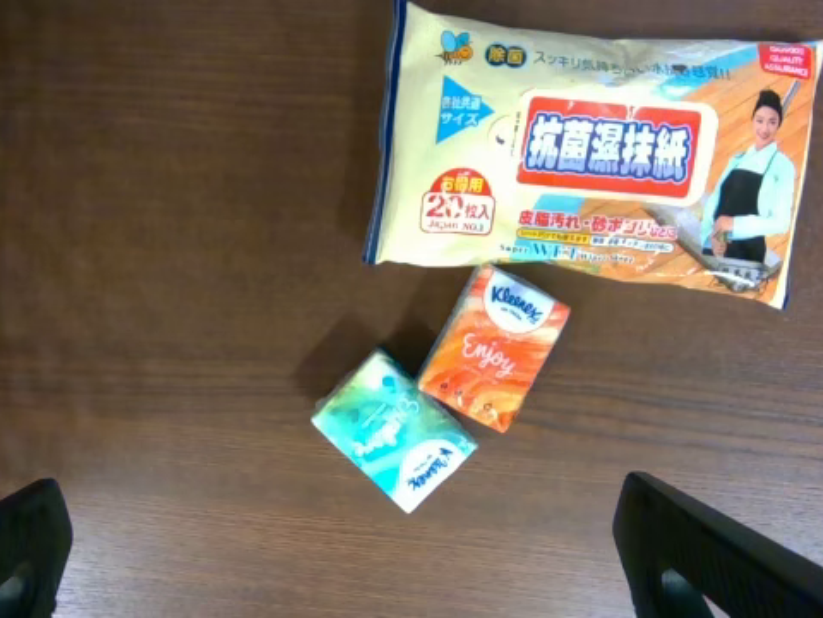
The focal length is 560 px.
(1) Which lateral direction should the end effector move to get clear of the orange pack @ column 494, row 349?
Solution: left
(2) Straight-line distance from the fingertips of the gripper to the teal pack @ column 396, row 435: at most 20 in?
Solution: Yes
